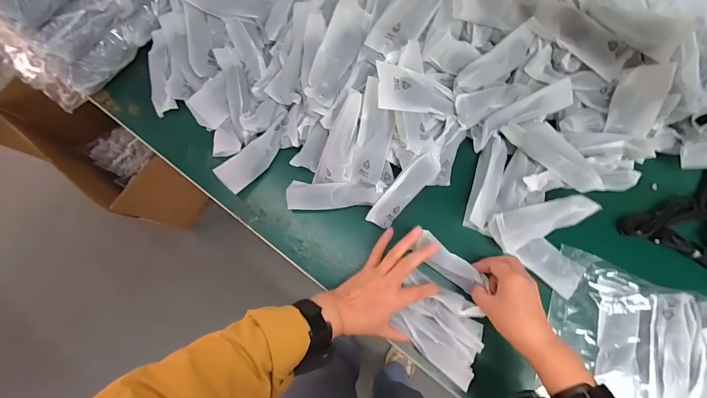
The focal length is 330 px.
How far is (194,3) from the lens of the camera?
1.686 feet

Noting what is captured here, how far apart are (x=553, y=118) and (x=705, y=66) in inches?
8.79

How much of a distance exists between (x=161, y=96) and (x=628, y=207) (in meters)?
0.777

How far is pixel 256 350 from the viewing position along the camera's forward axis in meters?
0.336

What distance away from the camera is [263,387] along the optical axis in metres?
0.325

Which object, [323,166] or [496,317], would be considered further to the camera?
[323,166]

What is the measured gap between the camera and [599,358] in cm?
44.8

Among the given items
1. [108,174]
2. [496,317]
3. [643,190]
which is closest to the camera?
[496,317]

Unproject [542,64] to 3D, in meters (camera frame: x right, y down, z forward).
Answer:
(0.282, -0.200, 0.490)

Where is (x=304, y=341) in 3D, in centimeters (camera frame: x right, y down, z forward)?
(-5.7, 16.6, 38.4)

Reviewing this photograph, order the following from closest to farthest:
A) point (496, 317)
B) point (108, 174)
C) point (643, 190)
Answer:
point (496, 317), point (643, 190), point (108, 174)

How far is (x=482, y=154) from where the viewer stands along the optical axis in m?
0.520

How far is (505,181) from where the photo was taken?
0.499 m

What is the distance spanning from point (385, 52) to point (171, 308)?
149.9 centimetres

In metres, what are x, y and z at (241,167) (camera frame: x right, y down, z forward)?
(-0.173, -0.048, 0.508)

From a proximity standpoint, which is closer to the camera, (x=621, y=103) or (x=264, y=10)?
(x=621, y=103)

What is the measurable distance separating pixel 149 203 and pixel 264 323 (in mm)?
840

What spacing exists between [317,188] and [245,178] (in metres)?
0.115

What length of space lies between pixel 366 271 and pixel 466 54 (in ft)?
1.109

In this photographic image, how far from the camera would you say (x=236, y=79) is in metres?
0.513

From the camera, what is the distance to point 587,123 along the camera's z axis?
498 millimetres

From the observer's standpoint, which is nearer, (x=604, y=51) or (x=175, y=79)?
(x=604, y=51)

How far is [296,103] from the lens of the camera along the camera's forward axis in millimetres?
520
